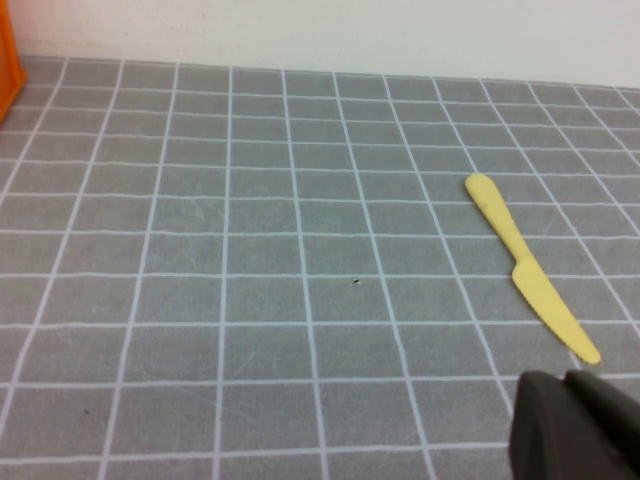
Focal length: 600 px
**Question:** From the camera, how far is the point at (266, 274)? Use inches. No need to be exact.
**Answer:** approximately 15 inches

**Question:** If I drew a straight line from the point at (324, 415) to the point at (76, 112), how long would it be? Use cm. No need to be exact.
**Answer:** approximately 34 centimeters

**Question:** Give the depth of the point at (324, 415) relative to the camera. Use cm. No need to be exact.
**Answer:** approximately 32 centimeters

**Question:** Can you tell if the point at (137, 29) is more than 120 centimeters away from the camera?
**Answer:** no

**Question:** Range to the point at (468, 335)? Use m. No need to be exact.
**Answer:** approximately 0.37 meters

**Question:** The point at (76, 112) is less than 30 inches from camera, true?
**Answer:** yes

